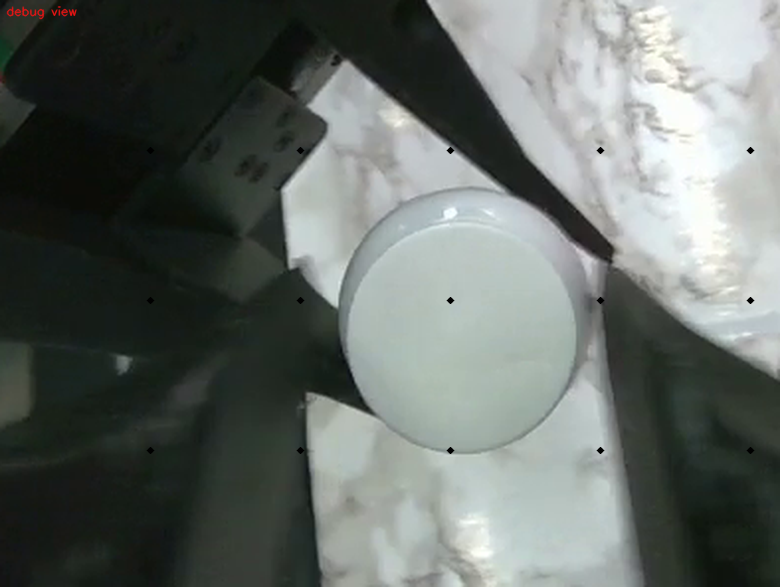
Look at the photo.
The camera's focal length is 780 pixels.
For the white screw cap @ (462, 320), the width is 1.7 inches.
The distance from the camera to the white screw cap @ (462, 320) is 5.1 inches.
